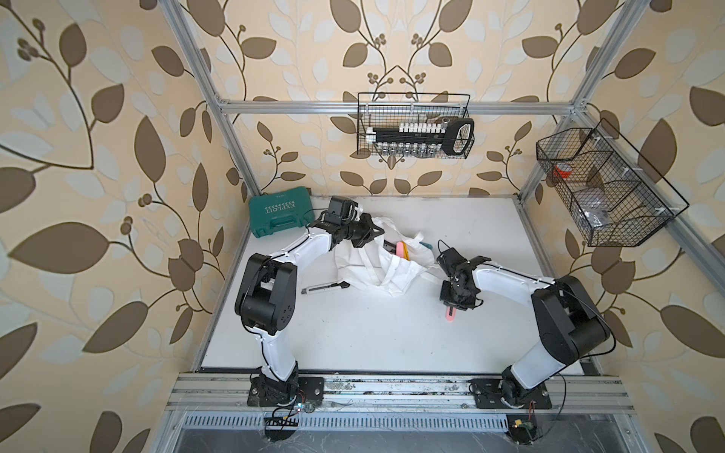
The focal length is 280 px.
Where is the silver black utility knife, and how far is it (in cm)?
(329, 285), 95.5 cm
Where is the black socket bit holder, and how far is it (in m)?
(405, 140), 0.870 m
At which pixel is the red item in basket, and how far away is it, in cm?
(563, 169), 88.7 cm
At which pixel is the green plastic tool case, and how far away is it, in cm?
(291, 208), 112.2 cm
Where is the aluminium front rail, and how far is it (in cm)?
(573, 394), 76.3 cm
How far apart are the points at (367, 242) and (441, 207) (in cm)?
50.9
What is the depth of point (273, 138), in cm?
104.5
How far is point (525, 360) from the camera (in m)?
0.60
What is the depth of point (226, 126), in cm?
97.7
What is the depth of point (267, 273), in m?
0.54
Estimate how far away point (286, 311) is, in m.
0.51
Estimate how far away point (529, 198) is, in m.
1.24
